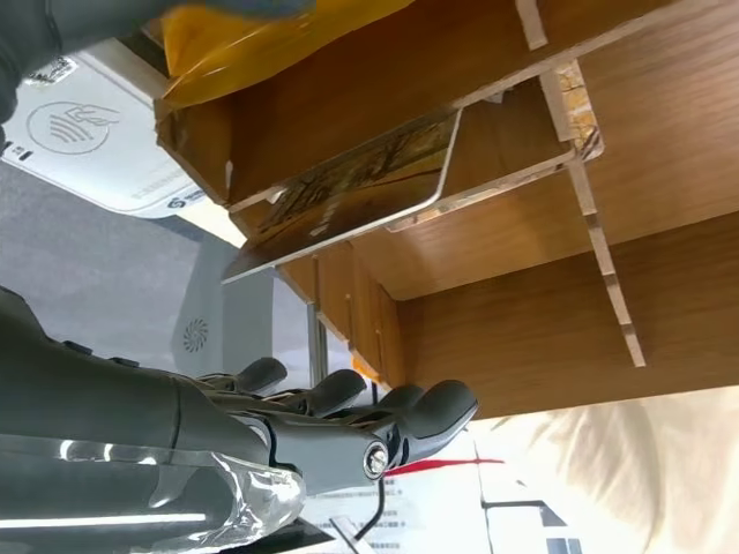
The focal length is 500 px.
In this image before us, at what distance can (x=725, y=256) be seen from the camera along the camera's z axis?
0.196 metres

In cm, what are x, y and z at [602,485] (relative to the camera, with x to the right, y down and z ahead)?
(27.0, 24.4, 60.0)

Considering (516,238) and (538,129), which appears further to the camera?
(516,238)

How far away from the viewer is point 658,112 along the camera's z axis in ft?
0.570

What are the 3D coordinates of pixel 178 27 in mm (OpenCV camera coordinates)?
(-57, -75, 144)

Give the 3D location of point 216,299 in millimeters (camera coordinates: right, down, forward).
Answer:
(-404, 59, 1281)

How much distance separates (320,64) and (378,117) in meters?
0.038

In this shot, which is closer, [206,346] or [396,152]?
[396,152]

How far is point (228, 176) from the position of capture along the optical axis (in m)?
0.161

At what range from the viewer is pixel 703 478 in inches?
22.82

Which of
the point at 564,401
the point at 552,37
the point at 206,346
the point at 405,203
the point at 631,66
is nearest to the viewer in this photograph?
the point at 405,203

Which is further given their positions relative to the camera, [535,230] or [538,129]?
[535,230]

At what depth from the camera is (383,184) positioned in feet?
0.354

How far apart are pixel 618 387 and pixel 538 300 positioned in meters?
0.046

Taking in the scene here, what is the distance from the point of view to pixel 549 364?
8.36 inches

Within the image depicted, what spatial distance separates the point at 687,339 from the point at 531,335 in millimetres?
55

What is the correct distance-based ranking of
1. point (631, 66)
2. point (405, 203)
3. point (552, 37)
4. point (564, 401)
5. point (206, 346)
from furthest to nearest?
point (206, 346) → point (564, 401) → point (631, 66) → point (552, 37) → point (405, 203)

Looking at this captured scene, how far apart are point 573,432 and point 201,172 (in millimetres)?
592

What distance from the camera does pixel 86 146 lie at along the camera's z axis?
0.198 m

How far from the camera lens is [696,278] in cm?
19.8

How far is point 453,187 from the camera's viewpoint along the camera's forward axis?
5.75 inches

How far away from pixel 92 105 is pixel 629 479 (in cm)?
65.0

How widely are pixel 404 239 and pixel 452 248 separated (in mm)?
21
